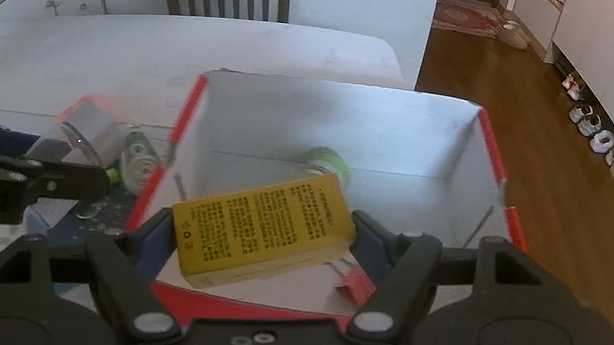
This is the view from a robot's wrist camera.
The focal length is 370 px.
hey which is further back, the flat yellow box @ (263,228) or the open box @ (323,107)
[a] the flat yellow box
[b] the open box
b
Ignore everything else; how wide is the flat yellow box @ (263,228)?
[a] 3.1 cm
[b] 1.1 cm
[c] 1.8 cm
a
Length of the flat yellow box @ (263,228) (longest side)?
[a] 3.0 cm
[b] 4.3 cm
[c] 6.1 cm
c
